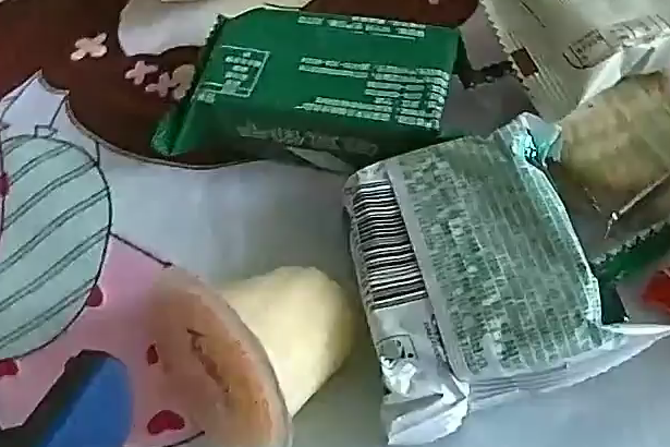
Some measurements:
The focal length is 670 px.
Question: What's farther from the viewpoint: the green box seen at (283, 82) or the speckled green packet seen at (477, 284)? Reply in plain English.
Answer: The farther one is the green box.

Question: What's your best estimate of how long the green box seen at (283, 82) is? Reply in plain English.
Answer: About 0.068 m.

